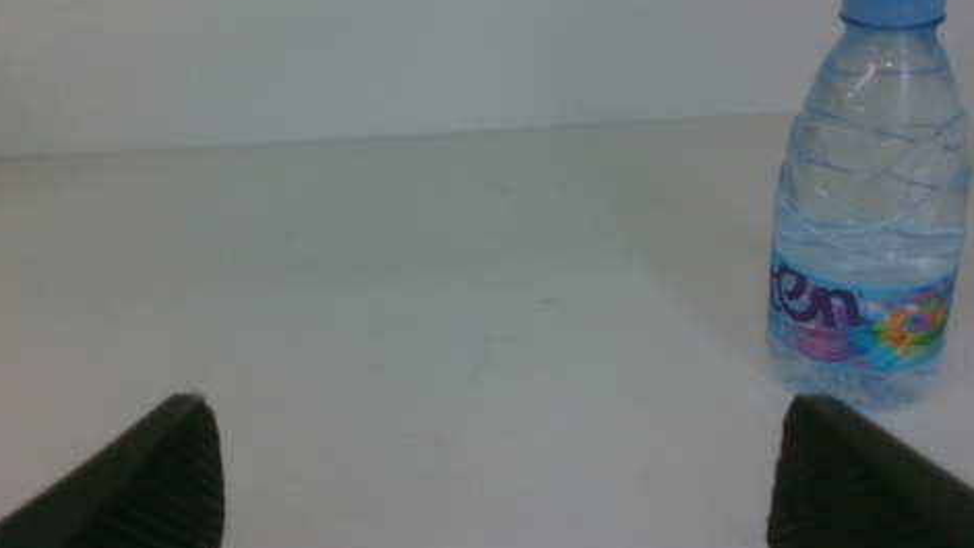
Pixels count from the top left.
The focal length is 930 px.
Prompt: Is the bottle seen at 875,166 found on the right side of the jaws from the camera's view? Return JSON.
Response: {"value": true}

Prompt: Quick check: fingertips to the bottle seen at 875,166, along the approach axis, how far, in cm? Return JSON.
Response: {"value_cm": 20.0}

